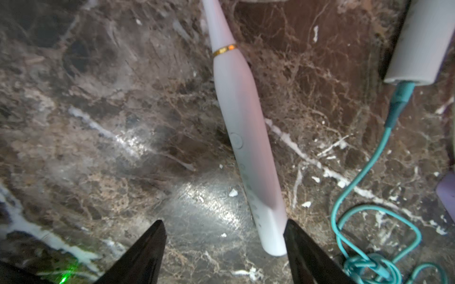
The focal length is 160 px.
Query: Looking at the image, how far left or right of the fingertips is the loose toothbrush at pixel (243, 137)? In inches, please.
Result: Looks like 0.5 inches right.
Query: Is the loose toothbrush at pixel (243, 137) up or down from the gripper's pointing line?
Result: Shift up.
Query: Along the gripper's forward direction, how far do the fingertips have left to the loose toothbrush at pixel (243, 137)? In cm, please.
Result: 2.2 centimetres along the approach axis.
